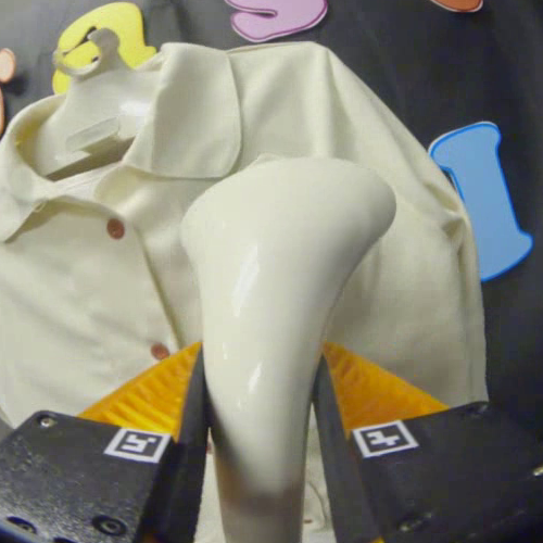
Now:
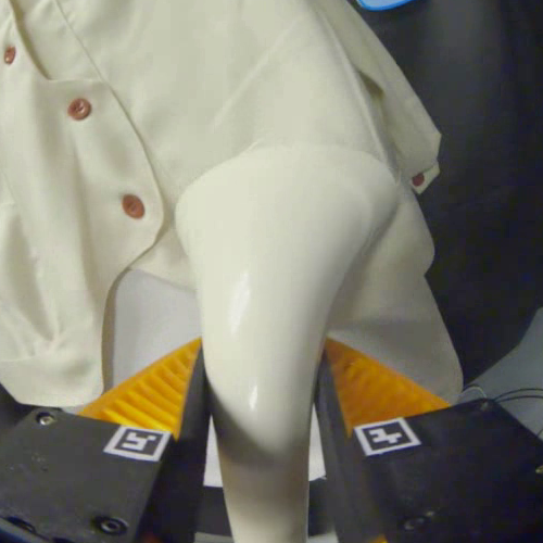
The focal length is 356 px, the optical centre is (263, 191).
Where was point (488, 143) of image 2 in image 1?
[524, 387]
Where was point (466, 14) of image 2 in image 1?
out of view
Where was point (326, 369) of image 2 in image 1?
on the gripper
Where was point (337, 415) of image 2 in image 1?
on the gripper
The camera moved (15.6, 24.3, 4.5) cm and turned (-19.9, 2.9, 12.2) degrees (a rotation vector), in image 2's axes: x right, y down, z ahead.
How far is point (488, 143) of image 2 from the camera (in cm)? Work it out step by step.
In image 1: (524, 387)
Lens distortion: too large to triangulate
Depth by eye ≈ 53.0 cm
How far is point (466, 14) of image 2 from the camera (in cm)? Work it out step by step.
In image 1: out of view, so can't triangulate
Depth by eye ≈ 46.7 cm
